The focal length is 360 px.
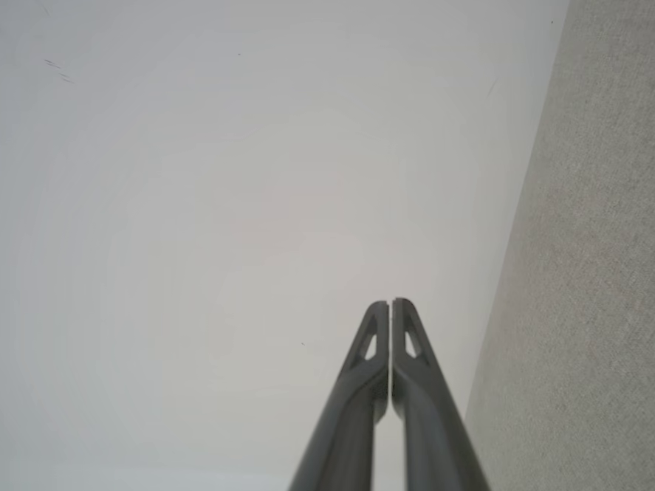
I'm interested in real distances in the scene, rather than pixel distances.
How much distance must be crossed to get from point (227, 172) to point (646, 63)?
49.3 cm

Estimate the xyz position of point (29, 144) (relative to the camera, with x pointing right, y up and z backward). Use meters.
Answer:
(-0.413, 0.141, -0.562)

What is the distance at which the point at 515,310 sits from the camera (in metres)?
0.356

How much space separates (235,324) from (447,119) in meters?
0.478

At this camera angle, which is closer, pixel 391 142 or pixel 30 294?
pixel 391 142

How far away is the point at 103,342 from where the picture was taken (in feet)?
2.288

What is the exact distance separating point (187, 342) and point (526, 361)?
0.568 meters

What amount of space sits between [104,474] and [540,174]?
3.346 feet

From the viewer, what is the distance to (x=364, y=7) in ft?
1.486

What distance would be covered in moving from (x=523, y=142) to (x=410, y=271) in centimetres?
25.7

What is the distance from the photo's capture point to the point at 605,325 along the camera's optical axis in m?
0.199

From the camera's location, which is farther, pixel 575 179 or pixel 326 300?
pixel 326 300

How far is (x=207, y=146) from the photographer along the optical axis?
54.1cm

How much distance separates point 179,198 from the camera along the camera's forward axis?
0.576 meters

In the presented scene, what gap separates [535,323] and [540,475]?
126 mm

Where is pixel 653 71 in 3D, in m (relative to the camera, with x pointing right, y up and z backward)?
(0.172, 0.093, -0.168)

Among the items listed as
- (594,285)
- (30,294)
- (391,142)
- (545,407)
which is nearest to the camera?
(594,285)

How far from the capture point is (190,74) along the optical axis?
504mm

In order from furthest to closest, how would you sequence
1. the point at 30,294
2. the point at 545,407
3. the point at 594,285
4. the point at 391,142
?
the point at 30,294
the point at 391,142
the point at 545,407
the point at 594,285

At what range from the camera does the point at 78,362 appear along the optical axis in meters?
0.721

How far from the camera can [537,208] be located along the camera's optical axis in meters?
0.315

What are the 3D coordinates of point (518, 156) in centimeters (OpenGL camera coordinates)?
(27.5, 12.9, -49.7)

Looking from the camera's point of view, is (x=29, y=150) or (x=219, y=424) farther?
(x=219, y=424)
